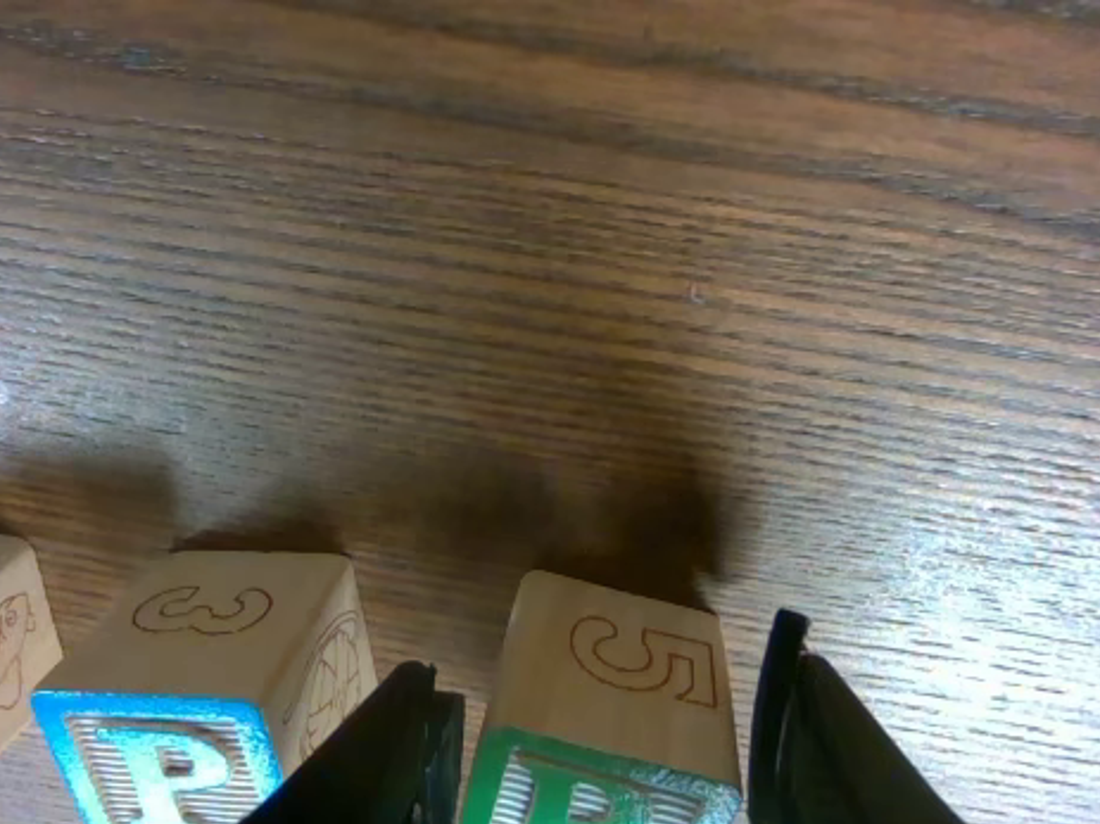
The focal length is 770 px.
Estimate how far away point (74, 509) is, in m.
0.118
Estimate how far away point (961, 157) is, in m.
0.085
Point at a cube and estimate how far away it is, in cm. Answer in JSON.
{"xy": [607, 775], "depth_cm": 8.5}
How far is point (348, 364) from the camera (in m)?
0.103
